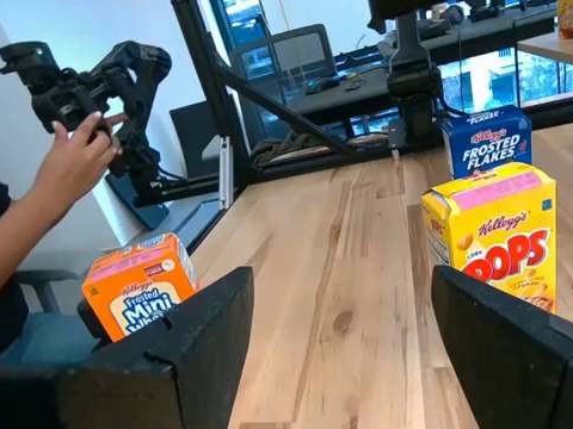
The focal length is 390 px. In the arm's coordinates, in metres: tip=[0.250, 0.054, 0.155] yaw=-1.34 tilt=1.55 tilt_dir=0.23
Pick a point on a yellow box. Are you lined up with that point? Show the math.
Yellow box: at (494, 243)
Going straight down, the gripper lands: below the image
Gap right in the image ≈ 0.091 m
Gap up in the image ≈ 0.128 m
Image right, in the arm's axes = (cos(yaw), sin(yaw)) = (cos(-1.34), sin(-1.34)) = (0.229, -0.973)
Image up, in the arm's axes = (-sin(yaw), cos(yaw)) = (0.973, 0.229)
Move = gap right · image right + gap up · image up = 0.091 · (0.229, -0.973) + 0.128 · (0.973, 0.229) = (0.145, -0.059) m
Target = tip + move = (0.250, 0.054) + (0.145, -0.059) = (0.395, -0.005) m
Distance to move = √(0.145² + (-0.059)²) = 0.157 m
Lined up (within 0.02 m)? 0.157 ≥ 0.02, so no
